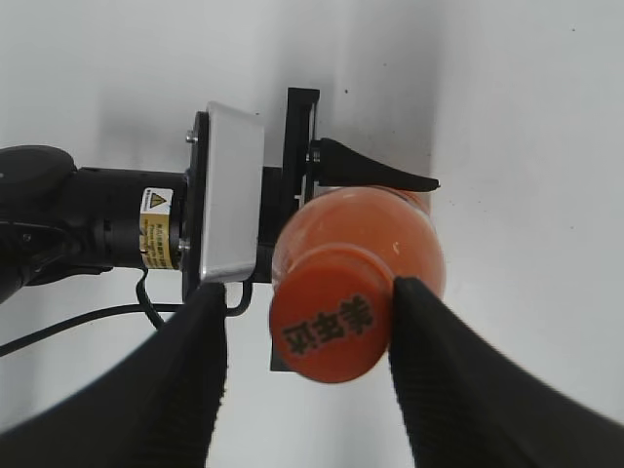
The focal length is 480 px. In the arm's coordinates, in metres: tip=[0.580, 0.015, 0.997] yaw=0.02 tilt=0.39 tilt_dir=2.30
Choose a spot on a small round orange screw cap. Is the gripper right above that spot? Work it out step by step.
Small round orange screw cap: pixel (331, 327)
Where the gripper would land: (310, 319)
Offset right in the picture: about 0.007 m
Offset up in the picture: about 0.003 m
Picture right, in the arm's axes = (cos(yaw), sin(yaw)) = (cos(0.02), sin(0.02)) = (1.000, 0.020)
Picture up, in the arm's axes = (-sin(yaw), cos(yaw)) = (-0.020, 1.000)
Move = offset right * picture right + offset up * picture up = 0.007 * (1.000, 0.020) + 0.003 * (-0.020, 1.000) = (0.007, 0.003) m
New position = tip + move = (0.580, 0.015) + (0.007, 0.003) = (0.587, 0.018) m
Distance to move = sqrt(0.007^2 + 0.003^2) = 0.008 m
Lined up (within 0.02 m)? 0.008 < 0.02, so yes
